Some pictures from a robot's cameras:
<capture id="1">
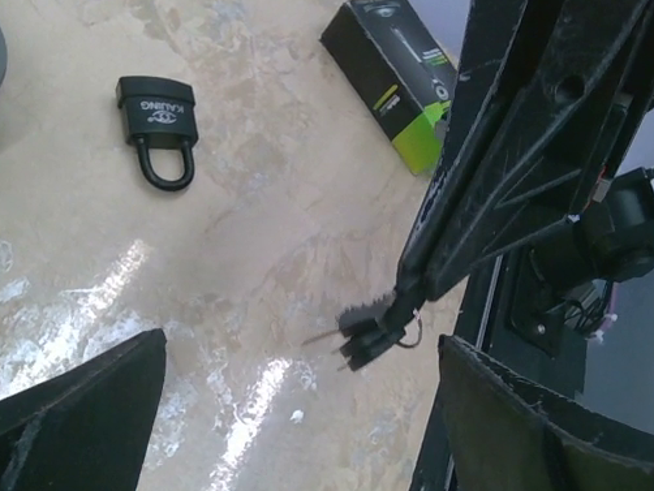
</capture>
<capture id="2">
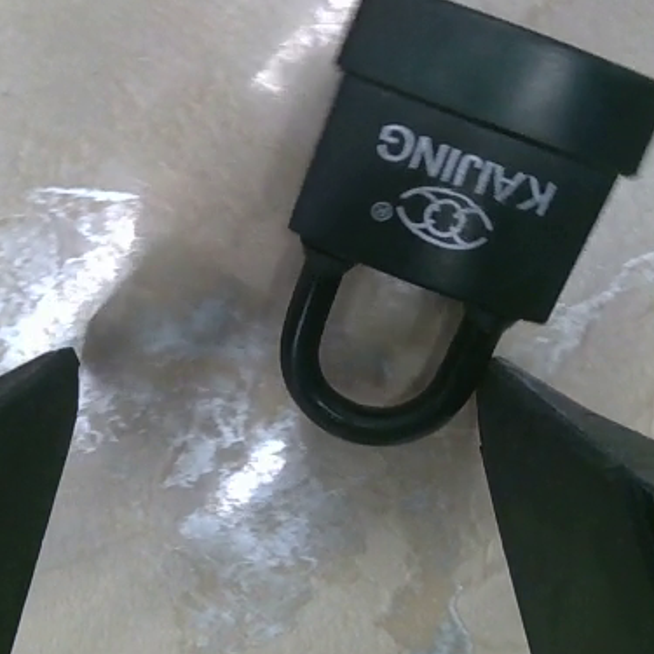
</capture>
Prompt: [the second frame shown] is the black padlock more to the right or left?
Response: Right

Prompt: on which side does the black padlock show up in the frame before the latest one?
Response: Left

